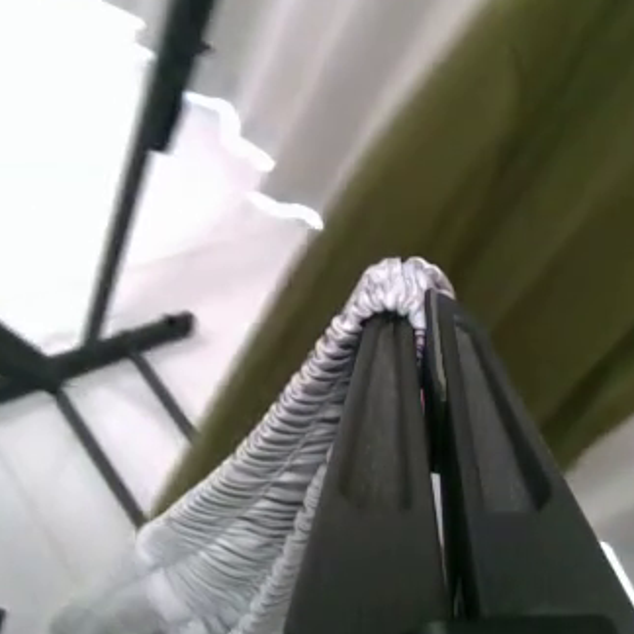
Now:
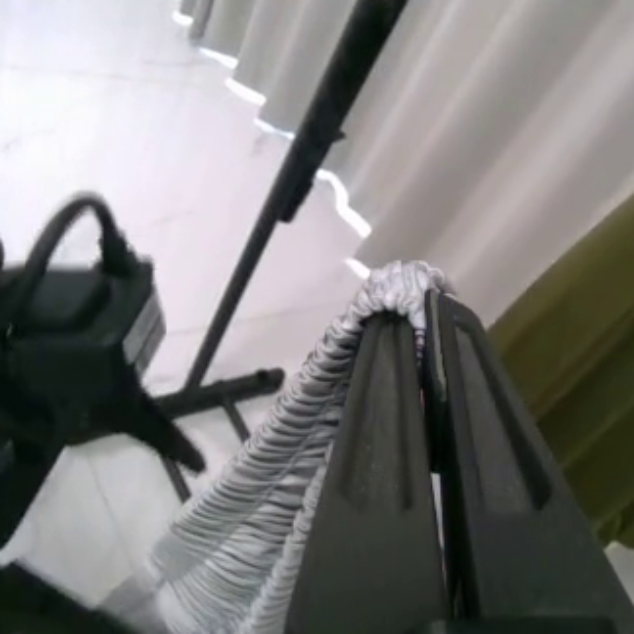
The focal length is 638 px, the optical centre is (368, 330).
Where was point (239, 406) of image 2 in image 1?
[148, 356]
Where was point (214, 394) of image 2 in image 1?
[118, 346]
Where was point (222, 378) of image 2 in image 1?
[125, 328]
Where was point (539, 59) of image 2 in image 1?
out of view
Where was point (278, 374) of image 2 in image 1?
[187, 318]
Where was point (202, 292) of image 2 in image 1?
[95, 240]
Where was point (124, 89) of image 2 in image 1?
out of view
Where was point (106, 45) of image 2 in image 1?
out of view
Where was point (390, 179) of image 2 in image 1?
[287, 103]
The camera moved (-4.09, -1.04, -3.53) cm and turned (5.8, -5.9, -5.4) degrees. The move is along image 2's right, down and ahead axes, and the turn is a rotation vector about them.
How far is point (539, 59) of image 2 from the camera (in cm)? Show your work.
In image 1: out of view, so can't triangulate
Estimated depth ~ 116.1 cm
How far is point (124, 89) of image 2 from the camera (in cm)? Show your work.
In image 1: out of view, so can't triangulate
Estimated depth ~ 156.9 cm
